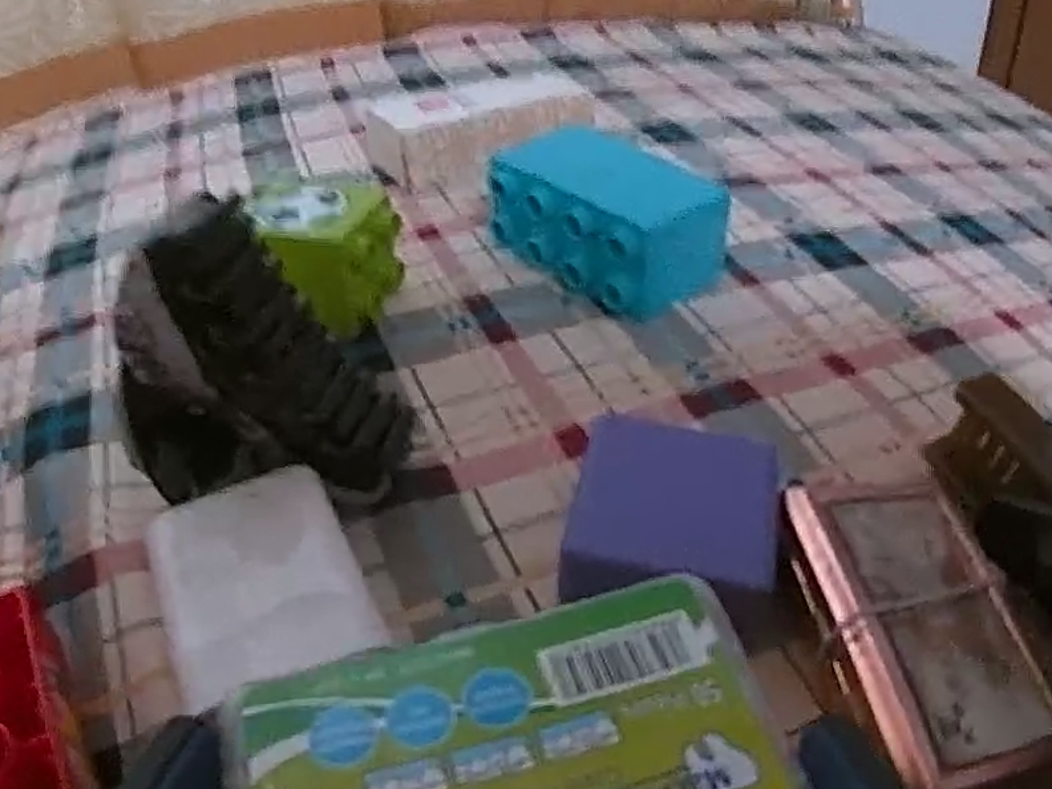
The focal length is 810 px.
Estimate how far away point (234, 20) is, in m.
0.39
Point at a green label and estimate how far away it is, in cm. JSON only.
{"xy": [521, 783], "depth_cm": 10.3}
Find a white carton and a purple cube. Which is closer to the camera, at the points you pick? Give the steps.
White carton: at (468, 125), depth ≈ 27.1 cm
Purple cube: at (674, 517), depth ≈ 14.9 cm
Compare the depths: 14.9 < 27.1
Closer: purple cube
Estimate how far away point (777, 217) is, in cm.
27.5
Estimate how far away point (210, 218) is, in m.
0.14
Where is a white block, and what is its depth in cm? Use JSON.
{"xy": [262, 583], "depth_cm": 13.8}
